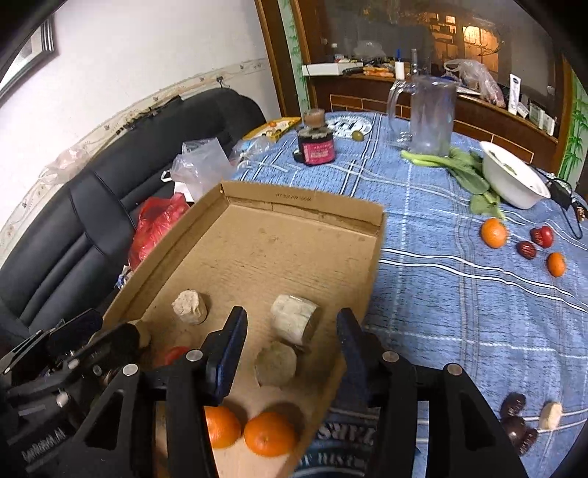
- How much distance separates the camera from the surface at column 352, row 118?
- 17.9 inches
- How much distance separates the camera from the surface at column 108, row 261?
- 27.5 inches
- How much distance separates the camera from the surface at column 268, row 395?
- 5.5 inches
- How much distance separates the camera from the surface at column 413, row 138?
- 12.0 inches
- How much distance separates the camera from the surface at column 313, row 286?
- 7.7 inches
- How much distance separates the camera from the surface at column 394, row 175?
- 11.4 inches
